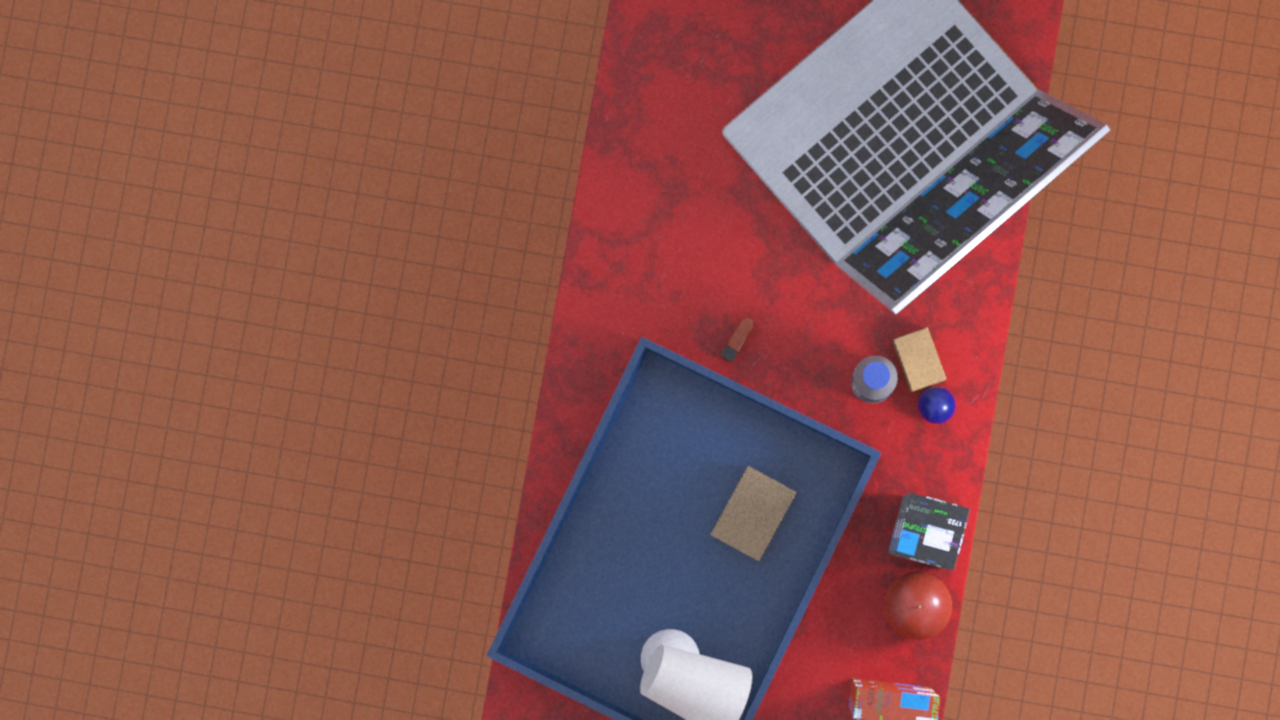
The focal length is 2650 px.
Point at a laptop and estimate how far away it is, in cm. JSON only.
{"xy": [907, 142], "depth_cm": 305.5}
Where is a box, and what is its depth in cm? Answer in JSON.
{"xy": [892, 701], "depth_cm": 283.7}
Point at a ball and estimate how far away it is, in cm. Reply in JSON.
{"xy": [936, 405], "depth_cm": 300.3}
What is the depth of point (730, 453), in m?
3.051
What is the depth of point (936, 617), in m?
2.965
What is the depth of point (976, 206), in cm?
293.0
